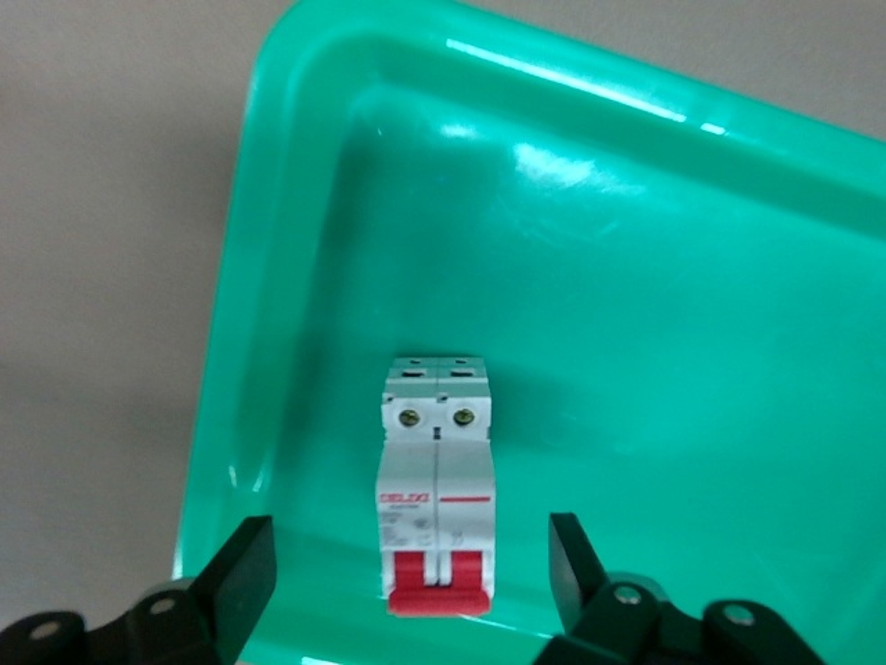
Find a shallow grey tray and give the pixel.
no shallow grey tray visible
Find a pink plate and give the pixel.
not in frame
Give the pixel coordinates of the breaker.
(436, 485)
